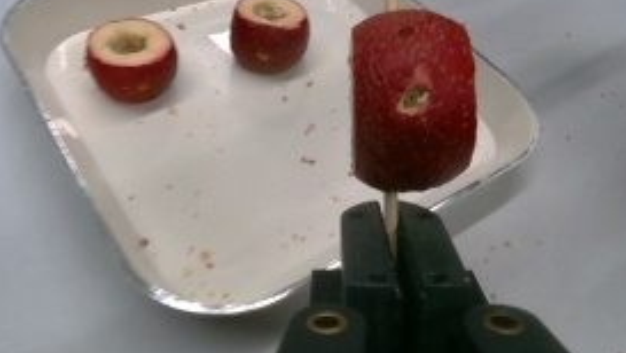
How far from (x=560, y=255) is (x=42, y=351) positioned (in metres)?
0.16

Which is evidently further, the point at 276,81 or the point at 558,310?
the point at 276,81

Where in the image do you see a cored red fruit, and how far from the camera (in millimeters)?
(413, 102), 71 millimeters

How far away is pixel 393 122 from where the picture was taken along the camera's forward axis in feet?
0.24

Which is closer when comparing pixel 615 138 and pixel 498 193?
pixel 498 193

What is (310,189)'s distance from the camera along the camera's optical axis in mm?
165

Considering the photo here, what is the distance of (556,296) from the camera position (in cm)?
15.3

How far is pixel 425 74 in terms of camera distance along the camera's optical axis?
0.234 feet

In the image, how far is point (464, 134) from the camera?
0.239ft

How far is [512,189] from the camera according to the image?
180mm

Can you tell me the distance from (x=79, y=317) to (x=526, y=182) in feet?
0.51

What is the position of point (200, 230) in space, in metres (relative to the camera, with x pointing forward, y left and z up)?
(0.151, 0.034, -0.016)

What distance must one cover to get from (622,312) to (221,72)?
0.538 ft

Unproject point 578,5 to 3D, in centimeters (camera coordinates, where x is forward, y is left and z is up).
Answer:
(27.1, -14.5, 9.3)

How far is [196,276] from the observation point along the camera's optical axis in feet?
0.47

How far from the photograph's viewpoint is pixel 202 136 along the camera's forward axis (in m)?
0.17

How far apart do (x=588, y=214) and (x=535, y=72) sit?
80mm

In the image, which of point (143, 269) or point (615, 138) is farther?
point (615, 138)
